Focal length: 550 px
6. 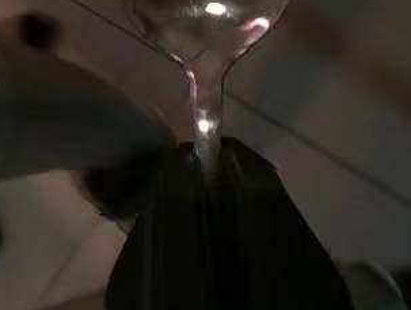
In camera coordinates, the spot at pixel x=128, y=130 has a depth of 0.485 m.
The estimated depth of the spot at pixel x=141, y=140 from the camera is 0.505 m.
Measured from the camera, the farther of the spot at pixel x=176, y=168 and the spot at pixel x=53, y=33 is the spot at pixel x=53, y=33.
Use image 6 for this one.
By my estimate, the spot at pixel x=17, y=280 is 0.966 m from the camera.
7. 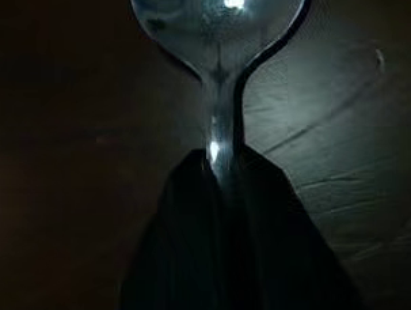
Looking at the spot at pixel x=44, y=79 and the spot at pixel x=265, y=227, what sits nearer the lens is the spot at pixel x=265, y=227.
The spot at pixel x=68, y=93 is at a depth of 0.129 m.
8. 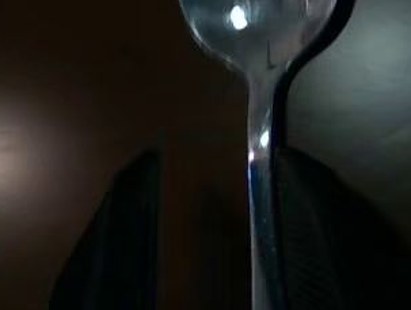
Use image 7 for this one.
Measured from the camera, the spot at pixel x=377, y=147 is 0.112 m away.
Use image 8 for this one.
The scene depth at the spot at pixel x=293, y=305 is 0.080 m.
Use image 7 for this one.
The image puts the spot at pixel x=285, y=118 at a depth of 0.114 m.
